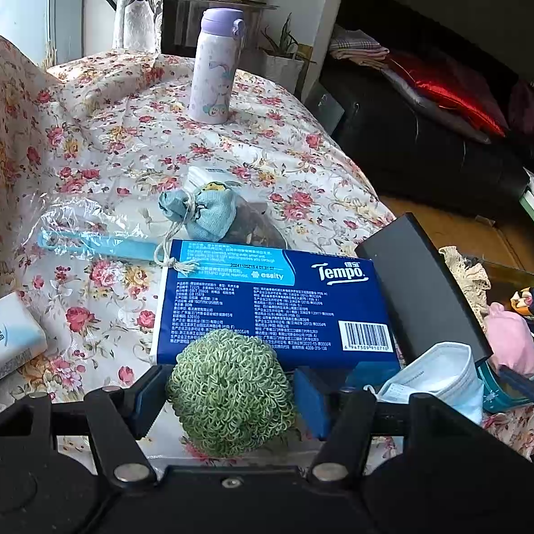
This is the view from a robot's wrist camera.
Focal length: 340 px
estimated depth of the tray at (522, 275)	0.374 m
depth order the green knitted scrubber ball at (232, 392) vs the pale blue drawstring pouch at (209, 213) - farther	the pale blue drawstring pouch
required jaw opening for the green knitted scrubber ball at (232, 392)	0.047 m
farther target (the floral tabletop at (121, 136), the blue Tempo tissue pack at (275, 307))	the floral tabletop
